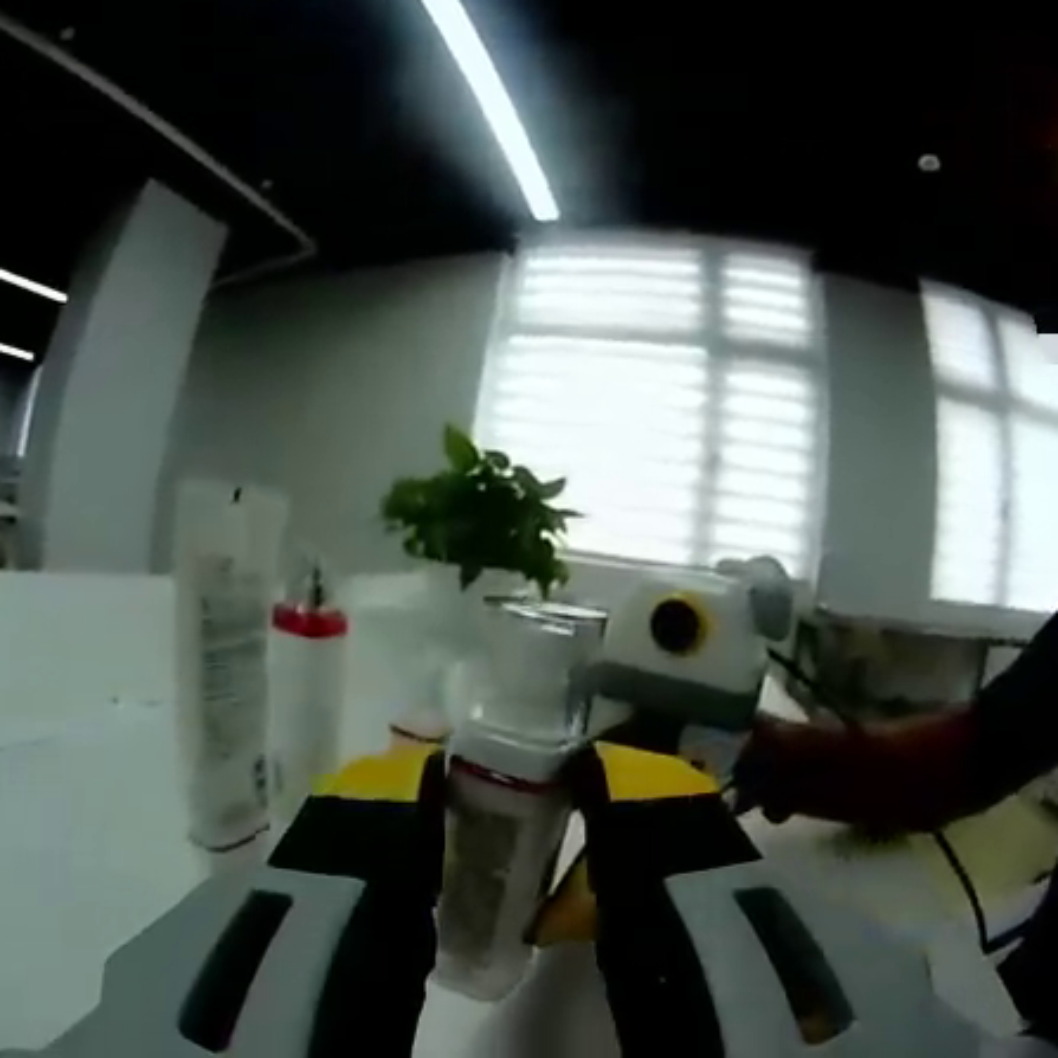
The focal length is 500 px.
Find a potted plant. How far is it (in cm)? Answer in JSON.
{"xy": [488, 514], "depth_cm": 86.9}
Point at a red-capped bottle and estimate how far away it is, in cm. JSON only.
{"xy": [306, 704], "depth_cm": 23.4}
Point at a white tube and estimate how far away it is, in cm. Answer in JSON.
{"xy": [228, 668], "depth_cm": 16.6}
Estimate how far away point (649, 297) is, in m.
2.37
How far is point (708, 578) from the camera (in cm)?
20.4
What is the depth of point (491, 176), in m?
2.21
